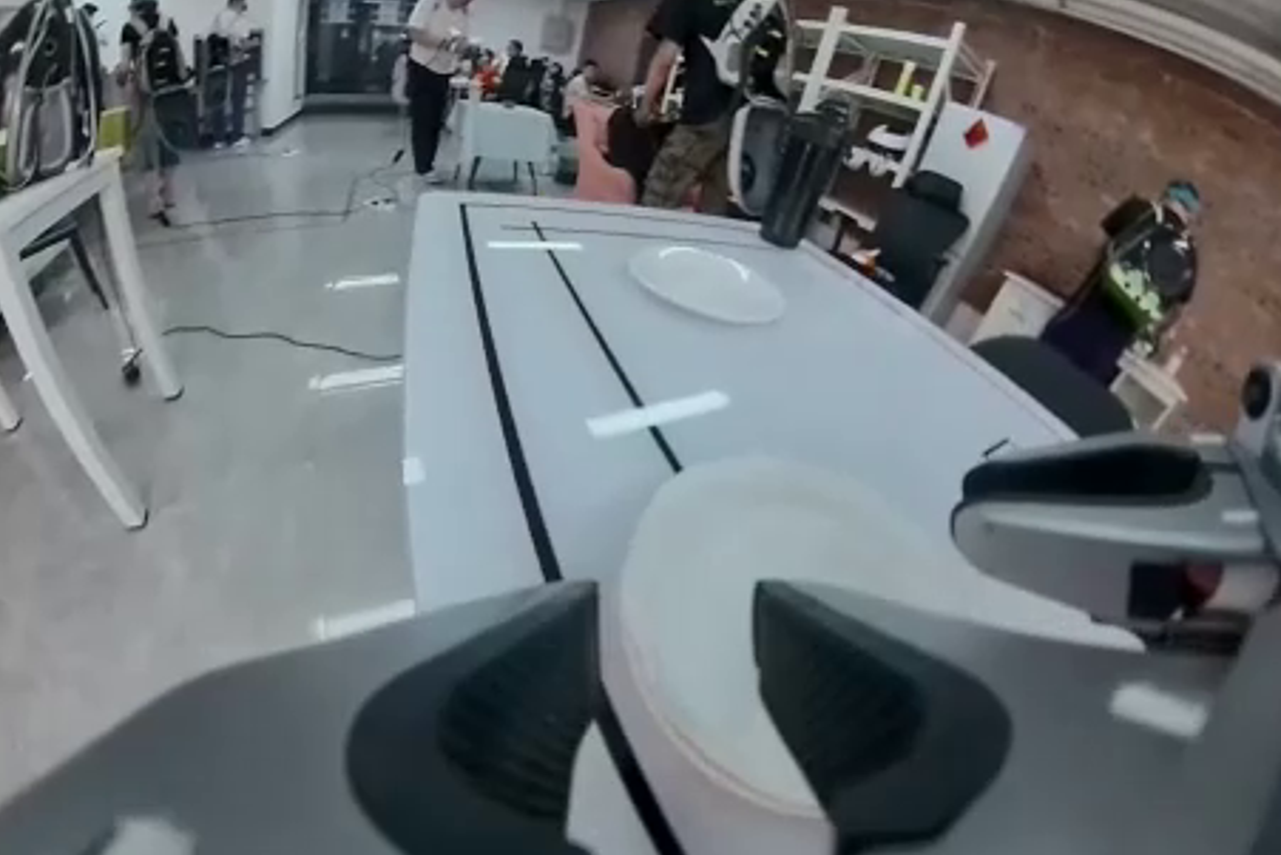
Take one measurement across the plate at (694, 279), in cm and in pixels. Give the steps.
True span ≈ 15.1 cm
Edge pixels: (634, 259), (782, 308)
Span in the image = sqrt((782 - 634)^2 + (308 - 259)^2) = 156 px
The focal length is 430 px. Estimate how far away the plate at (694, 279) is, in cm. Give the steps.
Distance = focal length * true span / span in the image = 430 * 15.1 / 156 = 41.6 cm
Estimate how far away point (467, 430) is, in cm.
19.8
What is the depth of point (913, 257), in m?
2.18
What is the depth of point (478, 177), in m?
3.36
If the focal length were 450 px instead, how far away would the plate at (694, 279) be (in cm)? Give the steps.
Distance = focal length * true span / span in the image = 450 * 15.1 / 156 = 43.6 cm
